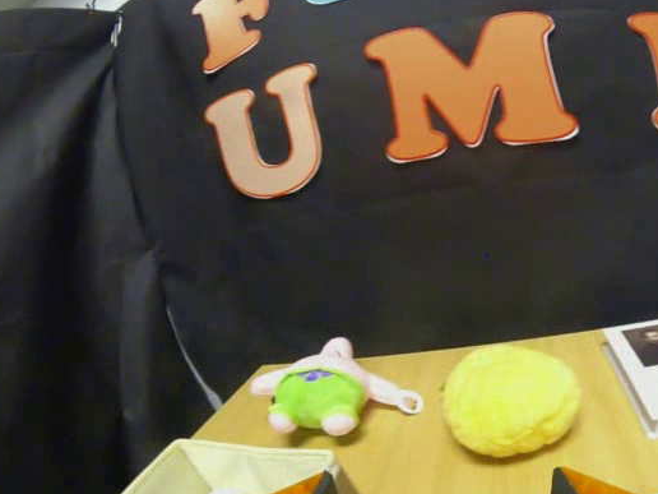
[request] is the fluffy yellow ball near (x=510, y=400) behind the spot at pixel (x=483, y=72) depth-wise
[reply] No.
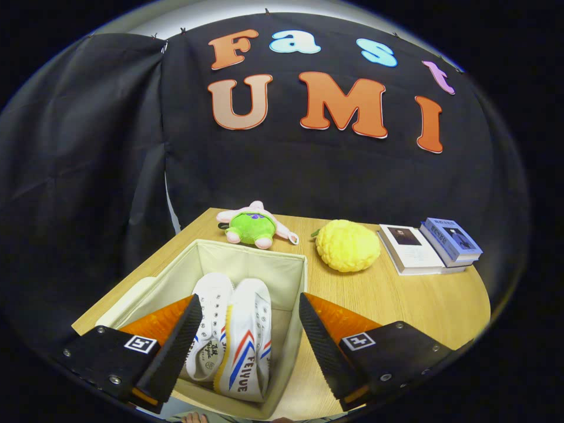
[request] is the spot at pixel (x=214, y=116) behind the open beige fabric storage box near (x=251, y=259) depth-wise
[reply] Yes.
